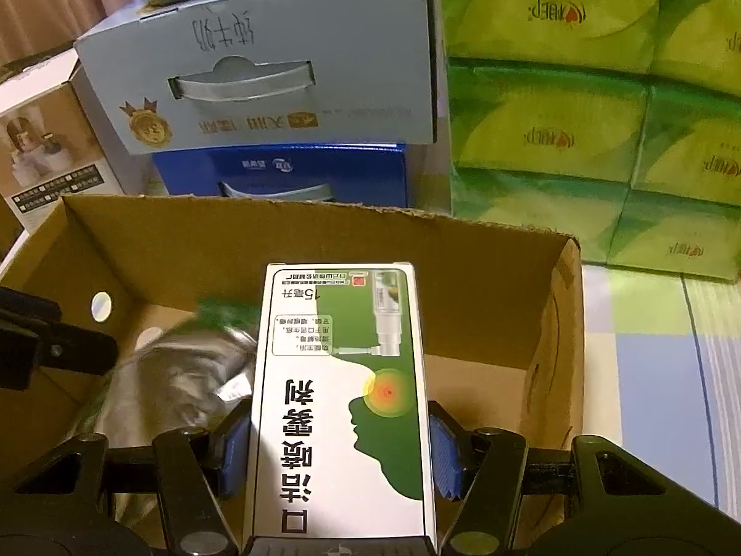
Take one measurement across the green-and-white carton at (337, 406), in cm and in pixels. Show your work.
Real size ≈ 5.0 cm
Opposite edges: (252, 407), (427, 405)
Size in pixels = sqrt((427 - 252)^2 + (407 - 405)^2) = 175 px
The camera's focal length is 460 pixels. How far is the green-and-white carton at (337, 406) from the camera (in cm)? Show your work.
Distance from the camera = focal length * real size / size in pixels = 460 * 5.0 / 175 = 13.1 cm
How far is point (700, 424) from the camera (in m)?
0.239
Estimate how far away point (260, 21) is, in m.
0.256
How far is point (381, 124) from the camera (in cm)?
30.6
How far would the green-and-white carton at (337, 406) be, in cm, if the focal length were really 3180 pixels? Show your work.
Distance from the camera = focal length * real size / size in pixels = 3180 * 5.0 / 175 = 90.9 cm
